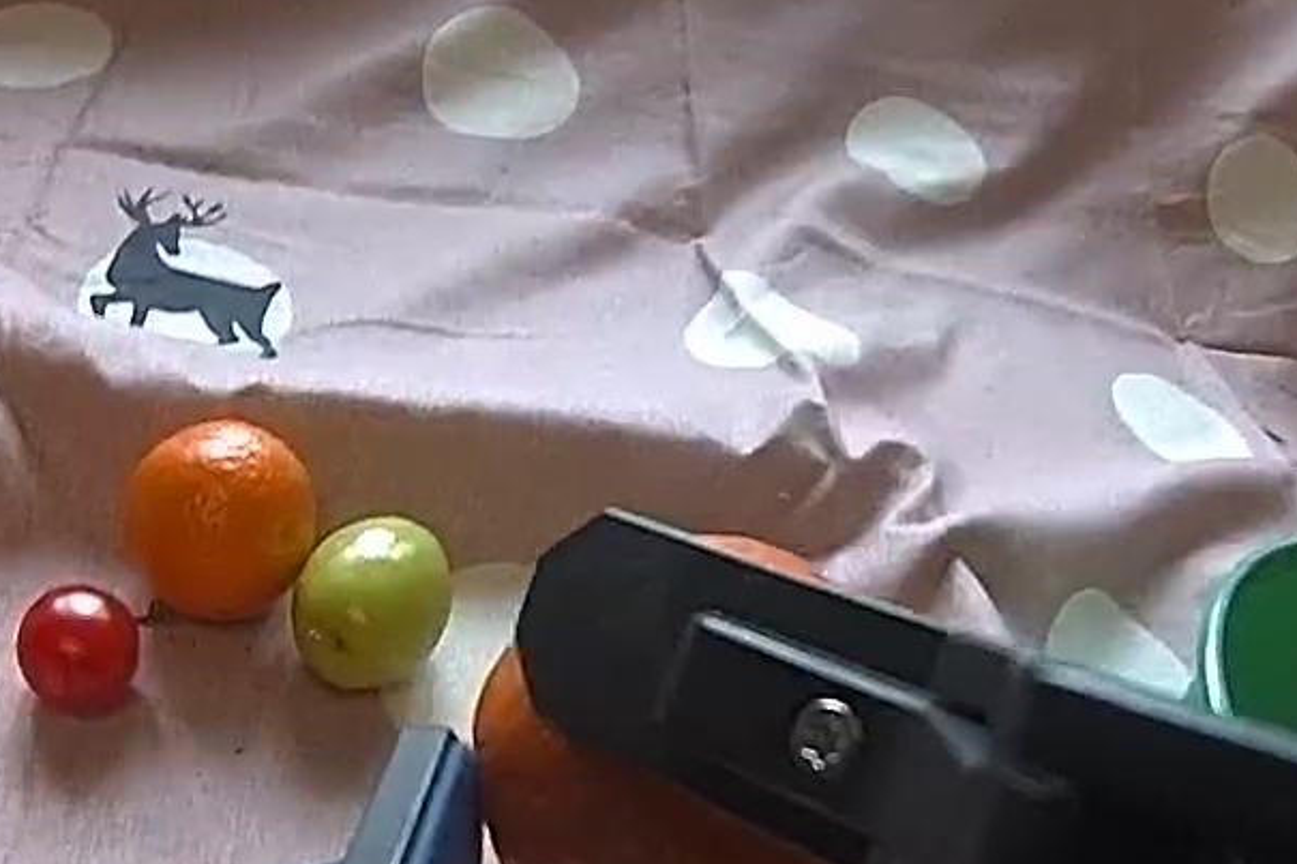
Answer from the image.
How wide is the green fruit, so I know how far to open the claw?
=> Measured across, the green fruit comes to 3.5 centimetres.
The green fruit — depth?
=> The z-distance from the camera to the green fruit is 27.4 centimetres.
